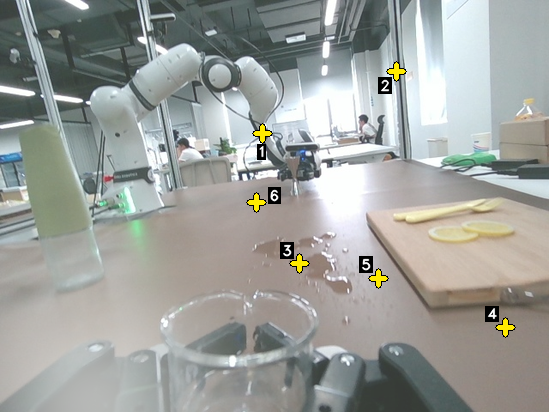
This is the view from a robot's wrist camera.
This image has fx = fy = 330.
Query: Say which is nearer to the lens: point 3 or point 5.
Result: point 5
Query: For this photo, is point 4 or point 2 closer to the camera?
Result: point 4
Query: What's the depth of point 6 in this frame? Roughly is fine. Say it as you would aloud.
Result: nine hundred eighty-seven millimetres
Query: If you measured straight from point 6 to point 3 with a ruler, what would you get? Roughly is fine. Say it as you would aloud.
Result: five hundred forty-seven millimetres
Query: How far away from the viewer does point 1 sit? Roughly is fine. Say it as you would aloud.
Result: one thousand one hundred fifty-seven millimetres
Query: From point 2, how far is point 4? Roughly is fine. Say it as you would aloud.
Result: one thousand four hundred thirty-four millimetres
